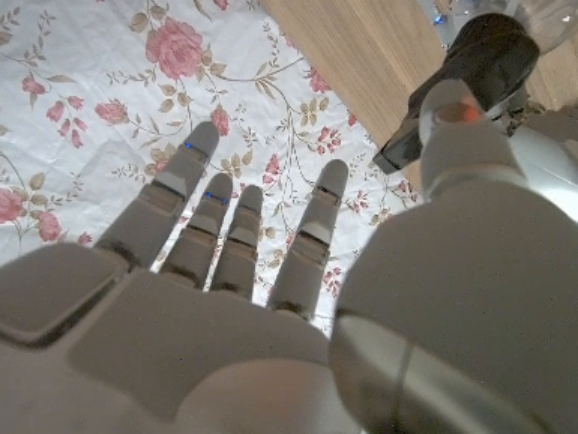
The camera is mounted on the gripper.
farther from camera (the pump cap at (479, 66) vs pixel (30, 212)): pixel (30, 212)
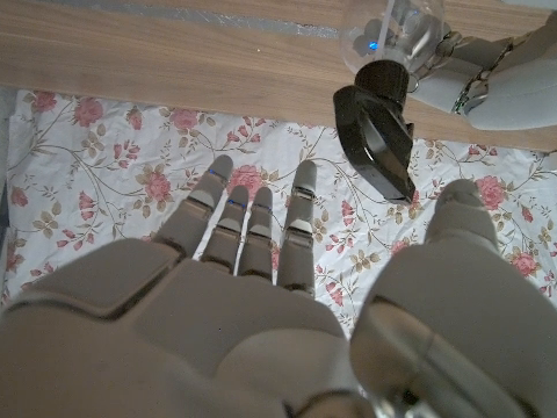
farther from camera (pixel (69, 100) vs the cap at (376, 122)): pixel (69, 100)
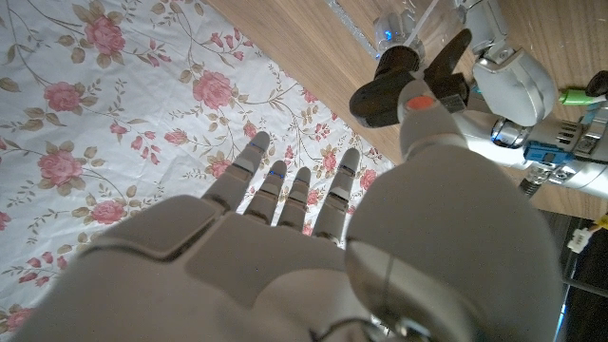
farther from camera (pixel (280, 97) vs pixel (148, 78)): pixel (280, 97)
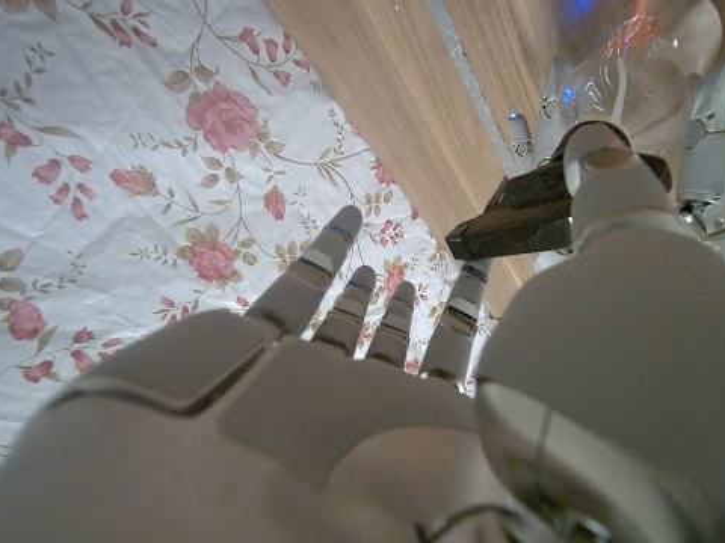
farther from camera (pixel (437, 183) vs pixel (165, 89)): pixel (437, 183)
